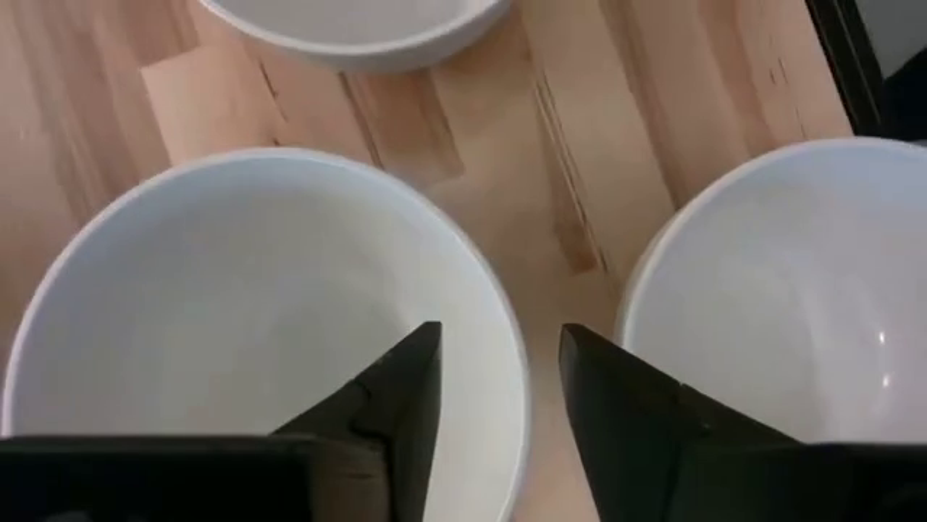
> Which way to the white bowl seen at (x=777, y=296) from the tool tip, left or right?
right
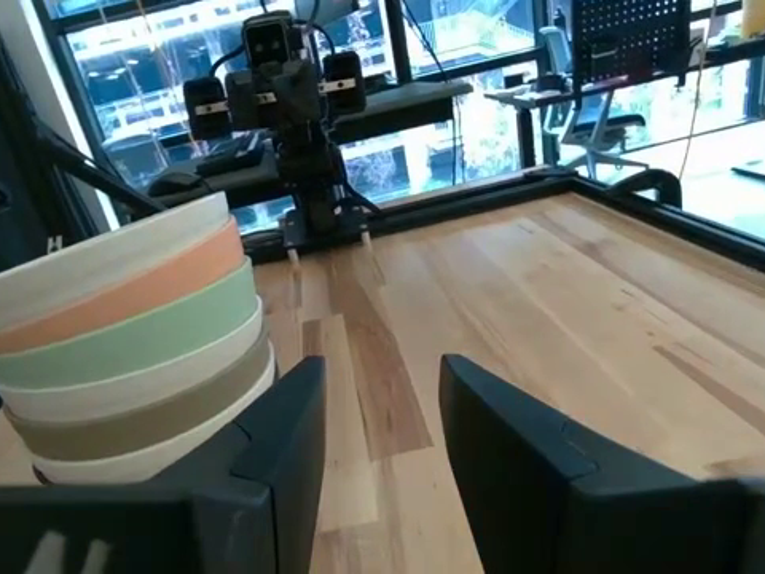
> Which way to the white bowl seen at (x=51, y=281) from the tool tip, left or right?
left
